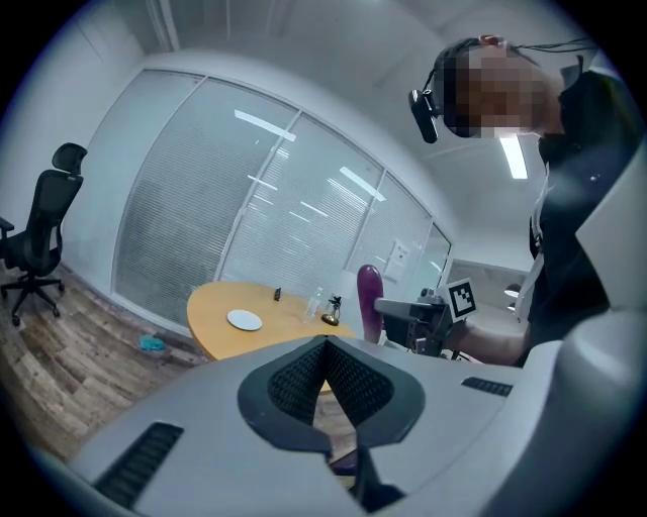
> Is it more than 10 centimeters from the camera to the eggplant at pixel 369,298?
yes
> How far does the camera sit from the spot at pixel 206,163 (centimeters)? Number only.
94
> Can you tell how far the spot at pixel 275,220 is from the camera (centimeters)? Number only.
122
